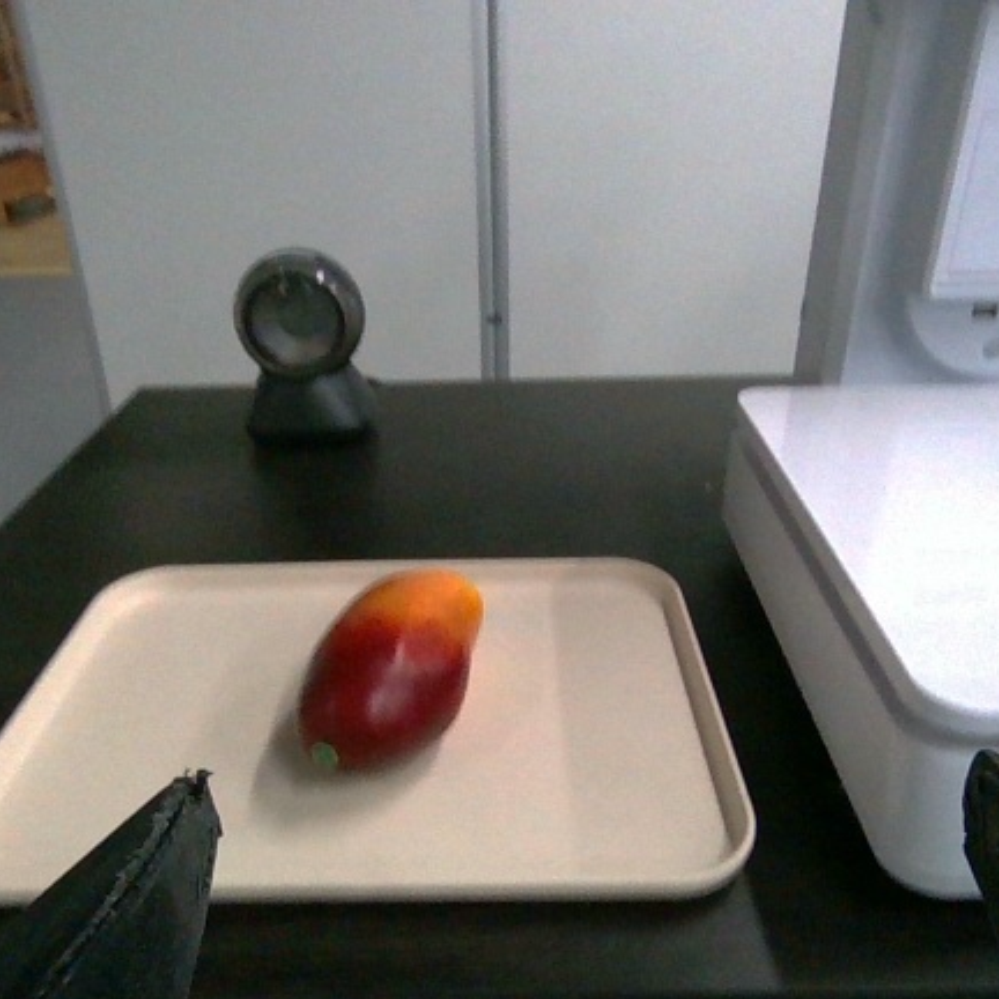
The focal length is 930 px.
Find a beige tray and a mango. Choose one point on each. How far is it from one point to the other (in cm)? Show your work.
Beige tray: pixel (583, 775), depth ≈ 37.9 cm
Mango: pixel (382, 692), depth ≈ 35.6 cm
Gap in the image plane ≈ 8.7 cm
Depth gap = 37.9 - 35.6 = 2.3 cm
Distance = √(gap in the image plane² + depth gap²) = √(8.7² + 2.3²) = 9.0 cm
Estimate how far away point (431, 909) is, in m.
0.327
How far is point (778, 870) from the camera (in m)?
0.337
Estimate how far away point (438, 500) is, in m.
0.616
